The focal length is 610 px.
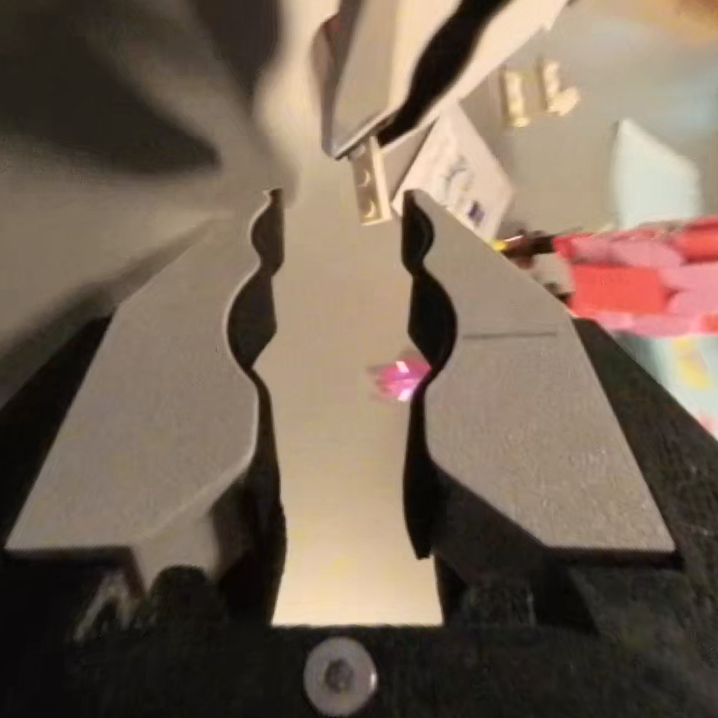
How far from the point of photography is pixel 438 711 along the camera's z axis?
0.05m

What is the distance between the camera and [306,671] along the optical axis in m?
0.06

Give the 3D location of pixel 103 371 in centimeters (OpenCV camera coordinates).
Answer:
(-3.6, 0.1, 8.6)

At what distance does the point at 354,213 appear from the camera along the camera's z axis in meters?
0.18

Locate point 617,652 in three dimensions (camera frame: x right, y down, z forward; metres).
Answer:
(0.022, 0.023, 0.058)

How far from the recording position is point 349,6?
0.12 meters

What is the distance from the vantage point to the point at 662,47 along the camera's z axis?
14.80 inches

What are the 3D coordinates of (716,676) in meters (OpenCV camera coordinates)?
(0.031, 0.026, 0.060)

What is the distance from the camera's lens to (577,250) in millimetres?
213

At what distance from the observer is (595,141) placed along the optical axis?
0.994 feet

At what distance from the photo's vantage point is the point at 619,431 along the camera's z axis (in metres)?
0.08

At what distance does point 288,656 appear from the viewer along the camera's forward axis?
5.7cm
